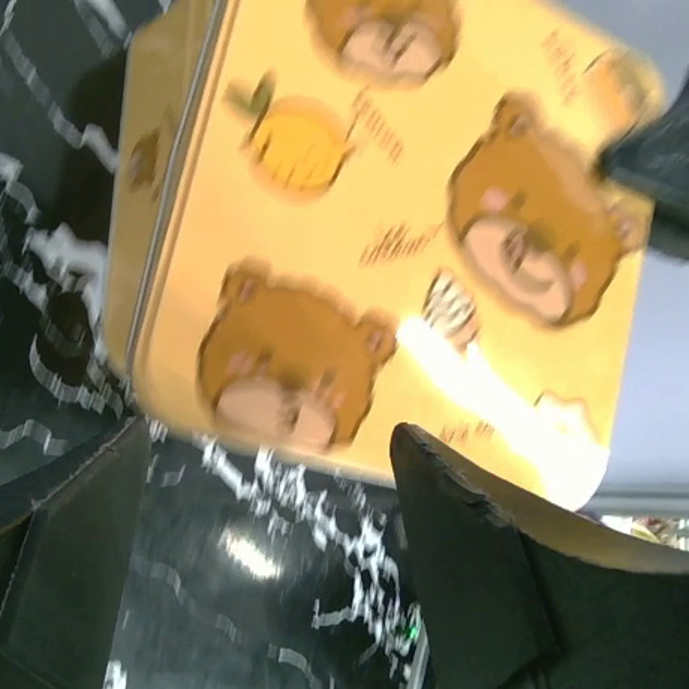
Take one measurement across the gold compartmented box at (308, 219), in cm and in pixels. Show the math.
True size ≈ 22.1 cm
Edges: (116, 192), (639, 266)
Apparent size = √((639 − 116)² + (266 − 192)²) = 528 px
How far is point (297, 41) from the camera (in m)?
0.179
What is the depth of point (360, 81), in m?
0.187
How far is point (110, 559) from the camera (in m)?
0.119
